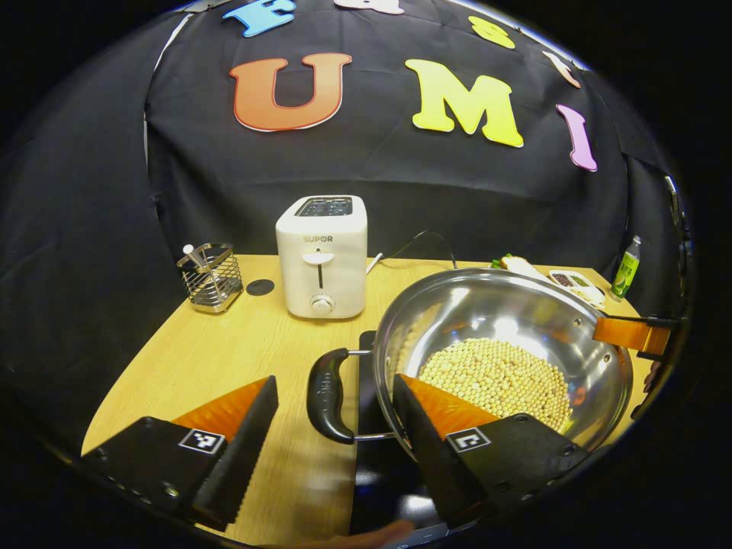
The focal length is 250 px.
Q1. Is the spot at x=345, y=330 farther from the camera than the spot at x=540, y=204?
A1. no

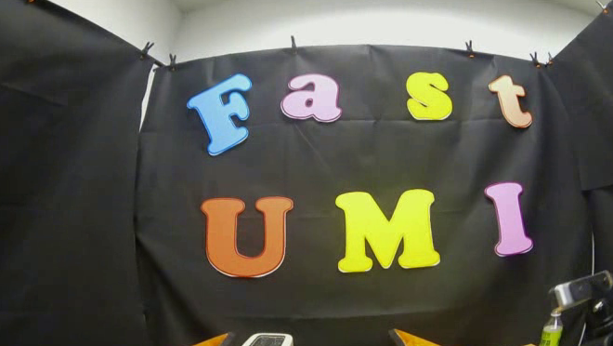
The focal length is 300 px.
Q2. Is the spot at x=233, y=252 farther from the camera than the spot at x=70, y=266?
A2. yes

